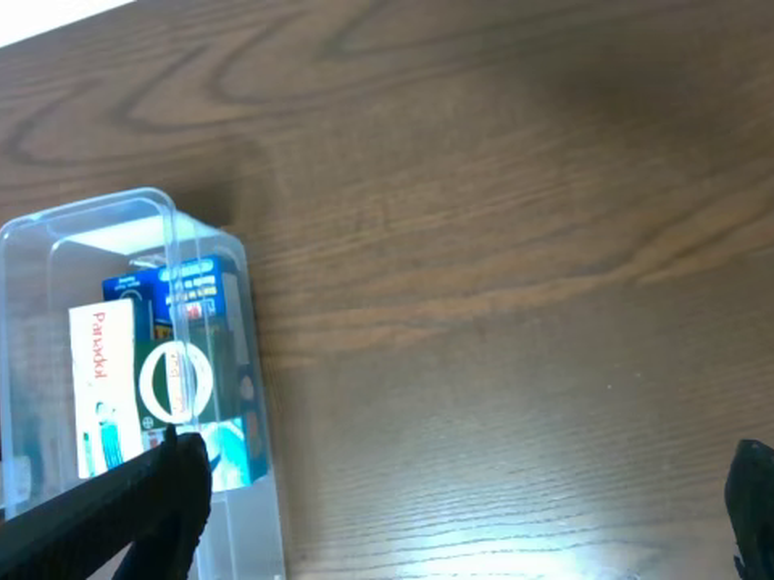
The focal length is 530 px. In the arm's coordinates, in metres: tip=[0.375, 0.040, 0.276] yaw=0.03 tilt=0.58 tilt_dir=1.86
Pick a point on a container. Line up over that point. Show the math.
Container: at (70, 247)
Going straight down, the gripper lands at: (535, 387)
Error right in the image ≈ -0.333 m
Error up in the image ≈ 0.098 m
Image right, in the arm's axes = (cos(yaw), sin(yaw)) = (cos(0.03), sin(0.03)) = (1.000, 0.030)
Image up, in the arm's axes = (-sin(yaw), cos(yaw)) = (-0.030, 1.000)
Move = error right · image right + error up · image up = -0.333 · (1.000, 0.030) + 0.098 · (-0.030, 1.000) = (-0.336, 0.088) m
Goal = tip + move = (0.375, 0.040) + (-0.336, 0.088) = (0.039, 0.128) m
Length of the move = √((-0.336)² + 0.088²) = 0.347 m
Lined up to begin with (within 0.02 m)? 0.347 ≥ 0.02, so no
